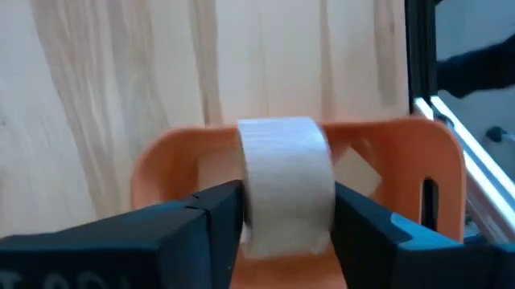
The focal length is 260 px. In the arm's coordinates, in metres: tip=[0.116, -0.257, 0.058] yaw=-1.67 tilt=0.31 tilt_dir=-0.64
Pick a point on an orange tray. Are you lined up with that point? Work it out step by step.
Orange tray: pixel (418, 152)
Where the gripper would land: (283, 192)
Error right in the image ≈ 0.082 m
Error up in the image ≈ 0.012 m
Image right, in the arm's axes = (cos(yaw), sin(yaw)) = (cos(-1.67), sin(-1.67)) = (-0.099, -0.995)
Image up, in the arm's axes = (-sin(yaw), cos(yaw)) = (0.995, -0.099)
Move = error right × image right + error up × image up = 0.082 × (-0.099, -0.995) + 0.012 × (0.995, -0.099) = (0.004, -0.083) m
New position = tip + move = (0.116, -0.257) + (0.004, -0.083) = (0.120, -0.340) m
Length of the move = √(0.004² + (-0.083)²) = 0.083 m
Lined up (within 0.02 m)? 0.083 ≥ 0.02, so no
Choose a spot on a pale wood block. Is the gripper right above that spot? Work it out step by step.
Pale wood block: pixel (286, 161)
Where the gripper would land: (283, 192)
Error right in the image ≈ -0.005 m
Error up in the image ≈ 0.017 m
Image right, in the arm's axes = (cos(yaw), sin(yaw)) = (cos(-1.67), sin(-1.67)) = (-0.099, -0.995)
Image up, in the arm's axes = (-sin(yaw), cos(yaw)) = (0.995, -0.099)
Move = error right × image right + error up × image up = -0.005 × (-0.099, -0.995) + 0.017 × (0.995, -0.099) = (0.017, 0.003) m
New position = tip + move = (0.116, -0.257) + (0.017, 0.003) = (0.133, -0.254) m
Length of the move = √(0.017² + 0.003²) = 0.017 m
Lined up (within 0.02 m)? 0.017 < 0.02, so yes
